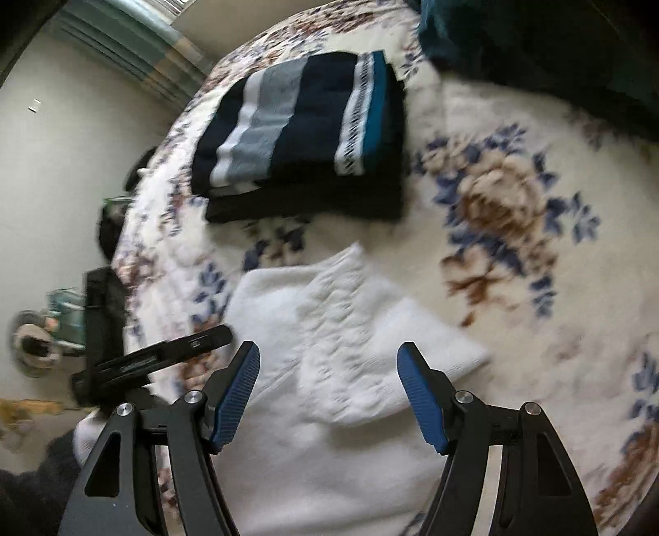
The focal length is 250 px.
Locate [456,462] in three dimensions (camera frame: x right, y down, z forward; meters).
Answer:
(0.033, 0.048, 0.046)

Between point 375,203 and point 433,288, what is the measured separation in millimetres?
91

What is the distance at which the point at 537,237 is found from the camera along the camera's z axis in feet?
0.463

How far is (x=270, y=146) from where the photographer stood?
0.236 metres

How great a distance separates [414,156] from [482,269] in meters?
0.124

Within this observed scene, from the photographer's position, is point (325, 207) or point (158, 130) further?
point (158, 130)

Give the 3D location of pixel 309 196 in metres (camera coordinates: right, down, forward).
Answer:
(-0.018, -0.080, 0.245)

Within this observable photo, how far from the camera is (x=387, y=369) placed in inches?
6.05

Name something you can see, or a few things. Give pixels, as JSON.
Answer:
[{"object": "white knit sweater", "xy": [330, 330]}]

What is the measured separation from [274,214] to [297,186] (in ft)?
0.196

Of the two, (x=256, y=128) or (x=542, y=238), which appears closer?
(x=542, y=238)

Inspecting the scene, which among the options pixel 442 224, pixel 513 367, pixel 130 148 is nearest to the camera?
pixel 513 367

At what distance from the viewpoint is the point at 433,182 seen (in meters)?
0.198

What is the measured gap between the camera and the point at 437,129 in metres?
0.205

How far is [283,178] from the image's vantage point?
0.235m

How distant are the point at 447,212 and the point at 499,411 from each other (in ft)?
0.536

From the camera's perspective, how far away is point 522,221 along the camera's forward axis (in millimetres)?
150

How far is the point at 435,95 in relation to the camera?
0.212 metres
